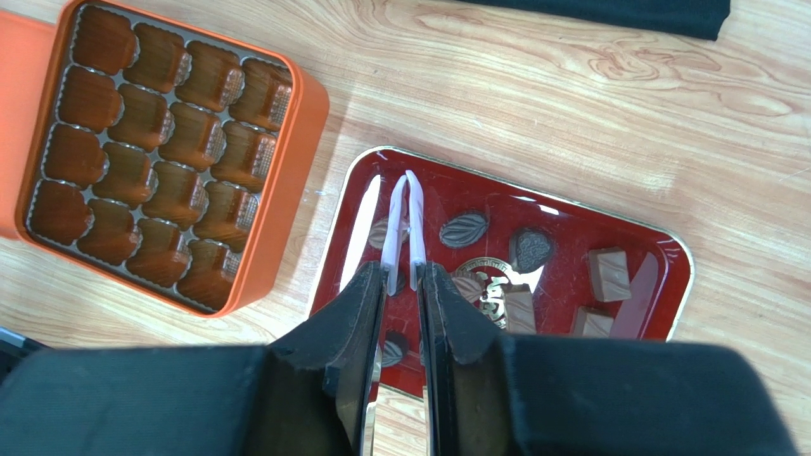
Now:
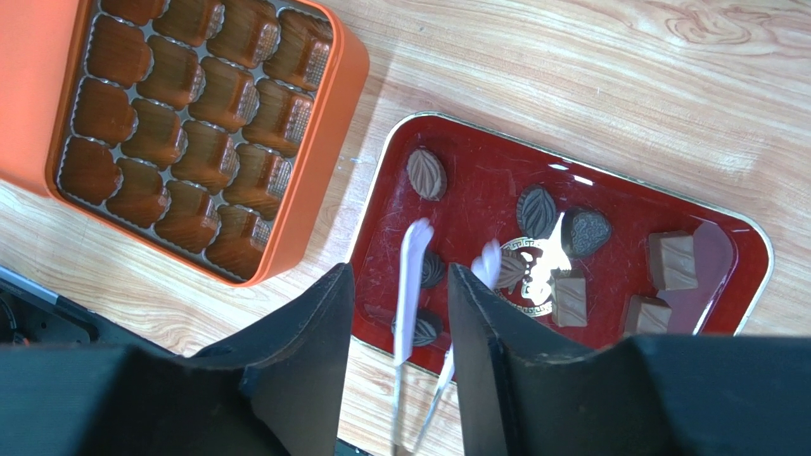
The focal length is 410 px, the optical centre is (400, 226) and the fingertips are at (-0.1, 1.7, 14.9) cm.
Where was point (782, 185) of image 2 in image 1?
[697, 200]
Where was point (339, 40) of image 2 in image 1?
[299, 84]
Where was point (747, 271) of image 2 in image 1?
[674, 278]
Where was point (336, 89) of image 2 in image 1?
[298, 128]
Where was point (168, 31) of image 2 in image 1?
[138, 79]
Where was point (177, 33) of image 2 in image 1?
[146, 80]
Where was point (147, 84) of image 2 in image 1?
[118, 128]
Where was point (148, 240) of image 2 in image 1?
[119, 277]
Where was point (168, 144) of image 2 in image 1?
[138, 184]
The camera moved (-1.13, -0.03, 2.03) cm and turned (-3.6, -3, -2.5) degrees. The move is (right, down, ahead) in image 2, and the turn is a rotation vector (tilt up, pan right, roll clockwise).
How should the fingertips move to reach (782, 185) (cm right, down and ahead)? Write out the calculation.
Same point in image 1: (697, 200)
Lens distortion: small
Corrected for the turn = (697, 200) rotated by (3.6, 3, 2.5) degrees = (734, 186)
Parallax in x = 734 - 782 = -48 px
Pixels from centre = 734 - 400 = 334 px
Depth = (focal length · move right - pixels from centre · move ahead) / parallax = (410 · (-1.13) - 334 · 2.03) / (-48) = (-463.3 - 678.02) / (-48) = -1141.32 / (-48) = 23.8 cm
Right of the camera ≈ 22.5 cm
Down from the camera ≈ -2.4 cm
Offset = (right, down, depth) - fingertips = (22.5, -2.4, 23.8) - (-0.1, 1.7, 14.9) = (22.6, -4.1, 8.9) cm
Is that point where the fingertips would close? no
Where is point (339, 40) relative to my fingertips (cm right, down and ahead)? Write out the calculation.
Same point in image 1: (299, 84)
Lens distortion: small
Corrected for the turn = (299, 84) rotated by (3.6, 3, 2.5) degrees = (326, 52)
Parallax in x = 326 - 339 = -13 px
Pixels from centre = 326 - 400 = -74 px
Depth = (focal length · move right - pixels from centre · move ahead) / parallax = (410 · (-1.13) - (-74) · 2.03) / (-13) = (-463.3 - (-150.22)) / (-13) = -313.08 / (-13) = 24.1 cm
Right of the camera = (x - centre x) · depth / focal length = (339 - 400) · 24.1 / 410 = -3.6 cm
Down from the camera = (y - centre y) · depth / focal length = (40 - 226) · 24.1 / 410 = -10.9 cm
Offset = (right, down, depth) - fingertips = (-3.6, -10.9, 24.1) - (-0.1, 1.7, 14.9) = (-3.5, -12.6, 9.2) cm
Is that point where the fingertips would close? no
